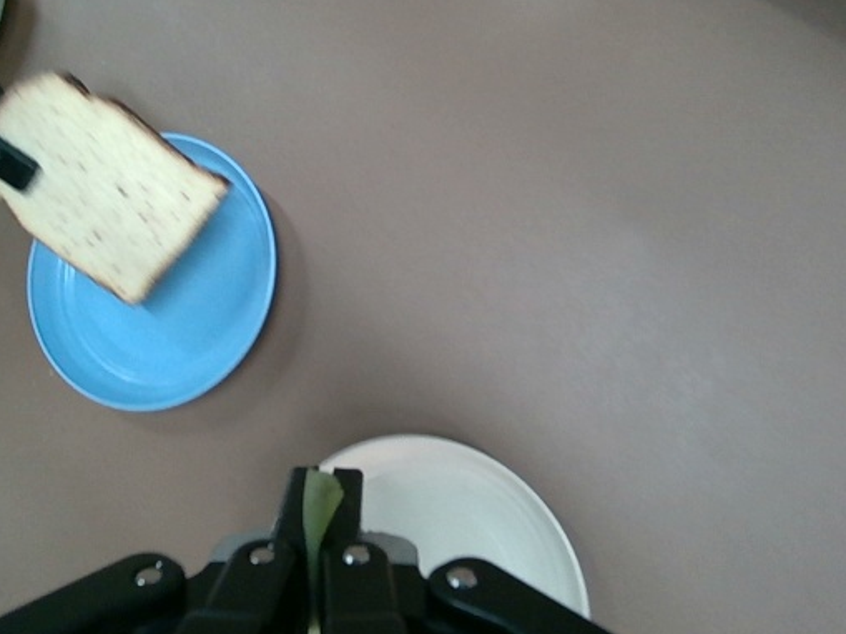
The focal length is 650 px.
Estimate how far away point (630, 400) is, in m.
0.393
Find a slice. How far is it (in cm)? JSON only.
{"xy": [118, 202], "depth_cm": 41.1}
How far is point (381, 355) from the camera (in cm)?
43.2
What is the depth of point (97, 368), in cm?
46.4
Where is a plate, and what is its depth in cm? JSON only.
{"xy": [155, 355], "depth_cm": 46.2}
